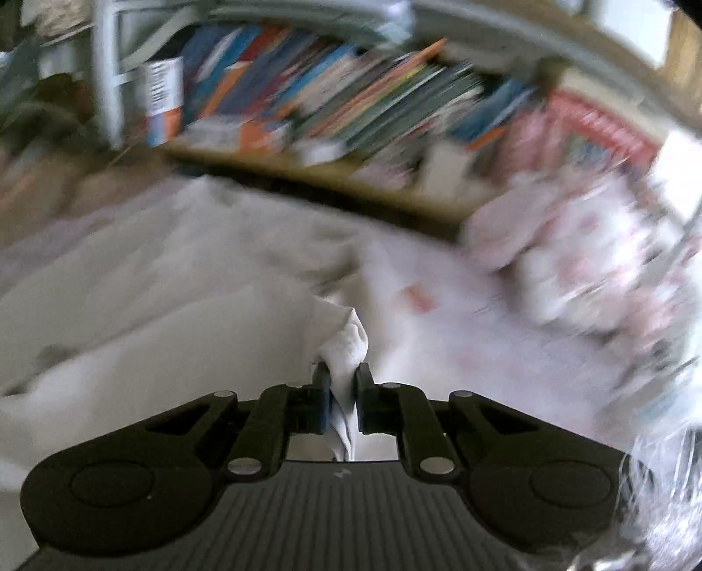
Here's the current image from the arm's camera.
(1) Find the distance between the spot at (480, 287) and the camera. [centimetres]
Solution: Around 34.9 centimetres.
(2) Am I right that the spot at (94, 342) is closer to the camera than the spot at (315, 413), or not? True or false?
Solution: false
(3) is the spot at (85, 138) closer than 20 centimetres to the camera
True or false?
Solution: false
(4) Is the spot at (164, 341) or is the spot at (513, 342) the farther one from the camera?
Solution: The spot at (513, 342), it's more distant.
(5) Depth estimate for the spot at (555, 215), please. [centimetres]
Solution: Close to 27.2 centimetres.
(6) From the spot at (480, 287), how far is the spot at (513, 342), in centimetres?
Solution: 8.0 centimetres or so.
